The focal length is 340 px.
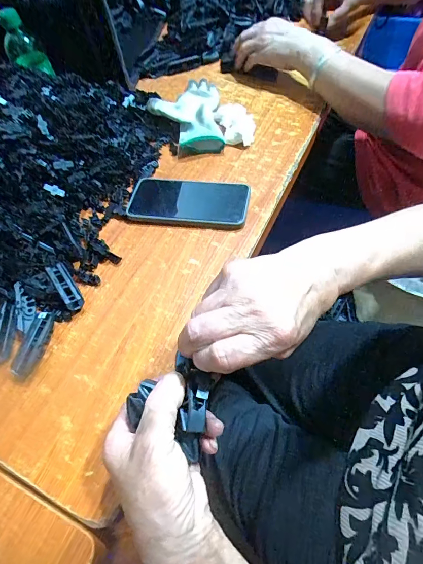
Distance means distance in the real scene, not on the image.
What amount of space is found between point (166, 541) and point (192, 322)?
0.454 ft

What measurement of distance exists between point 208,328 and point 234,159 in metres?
0.366

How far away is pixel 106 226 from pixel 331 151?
0.506 metres

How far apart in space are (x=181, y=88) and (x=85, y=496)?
26.40 inches

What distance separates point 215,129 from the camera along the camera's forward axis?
0.543m

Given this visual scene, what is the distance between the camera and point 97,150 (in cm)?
50.3

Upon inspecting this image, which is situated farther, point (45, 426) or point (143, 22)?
point (143, 22)

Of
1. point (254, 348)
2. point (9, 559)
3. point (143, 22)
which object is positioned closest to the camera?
point (254, 348)

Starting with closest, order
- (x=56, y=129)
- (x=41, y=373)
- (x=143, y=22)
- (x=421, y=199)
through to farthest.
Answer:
(x=41, y=373), (x=56, y=129), (x=421, y=199), (x=143, y=22)

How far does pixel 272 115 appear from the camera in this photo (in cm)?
57.9

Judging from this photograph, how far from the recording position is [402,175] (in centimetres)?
68.7

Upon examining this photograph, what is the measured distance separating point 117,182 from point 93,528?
424 millimetres

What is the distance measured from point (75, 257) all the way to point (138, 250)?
0.080 metres

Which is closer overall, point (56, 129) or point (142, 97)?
point (56, 129)

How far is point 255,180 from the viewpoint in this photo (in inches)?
19.24

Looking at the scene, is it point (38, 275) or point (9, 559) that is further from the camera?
point (38, 275)

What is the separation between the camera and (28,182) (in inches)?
17.19

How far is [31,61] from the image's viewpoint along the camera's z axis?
1.939ft

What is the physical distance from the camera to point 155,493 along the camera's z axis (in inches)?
8.55

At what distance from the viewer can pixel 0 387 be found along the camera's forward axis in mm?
357

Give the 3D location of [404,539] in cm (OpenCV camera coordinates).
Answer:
(12.3, 16.4, 21.4)

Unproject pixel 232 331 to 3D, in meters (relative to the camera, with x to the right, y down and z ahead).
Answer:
(0.014, 0.034, 0.230)

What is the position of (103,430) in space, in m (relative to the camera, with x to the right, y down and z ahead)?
(-0.103, 0.142, 0.320)
